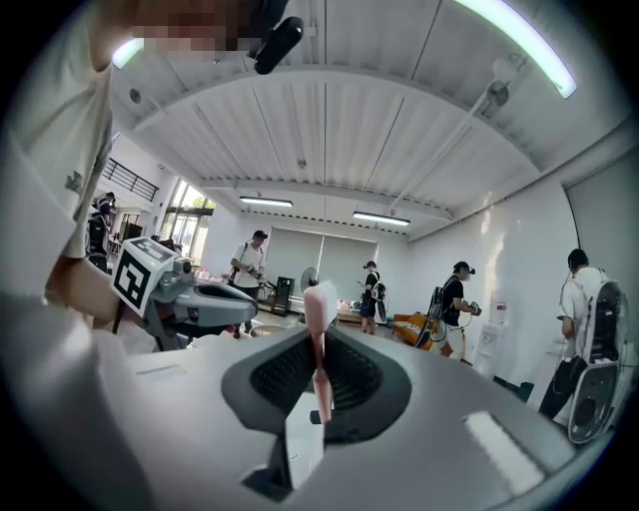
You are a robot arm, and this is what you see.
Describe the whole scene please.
A fisheye view shows a gripper holding a slim pinkish object upright between its dark, textured jaws. Another gray device with a black-and-white marker is on the left, next to someone in a light shirt. Behind them, several people wearing headgear, some with backpacks, stand around a bright room with white walls and long ceiling lights.

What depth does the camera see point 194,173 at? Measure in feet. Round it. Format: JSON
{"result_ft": 8}

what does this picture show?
A gripper's view of a pinkish object held in its jaws, with several people wearing gear in a big white room behind it.

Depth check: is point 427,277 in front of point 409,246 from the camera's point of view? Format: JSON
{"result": true}

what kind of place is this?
A large indoor room with white walls

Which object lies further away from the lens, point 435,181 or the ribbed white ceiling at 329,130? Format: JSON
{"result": "point 435,181"}

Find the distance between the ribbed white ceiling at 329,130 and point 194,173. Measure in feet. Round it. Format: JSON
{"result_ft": 10}

